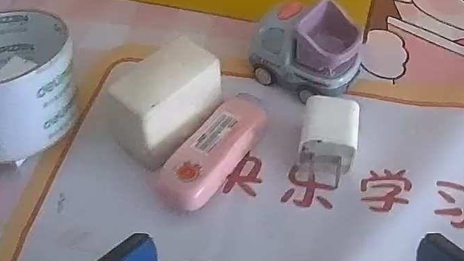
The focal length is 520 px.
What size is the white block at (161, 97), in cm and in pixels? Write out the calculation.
Real span ≈ 6.1 cm
Edges: (119, 142), (206, 51)
Span in pixels = √((206 − 119)² + (142 − 51)²) = 126 px
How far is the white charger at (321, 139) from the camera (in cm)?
23.7
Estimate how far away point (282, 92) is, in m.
0.288
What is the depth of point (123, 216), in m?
0.232
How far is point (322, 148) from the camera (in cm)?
24.0
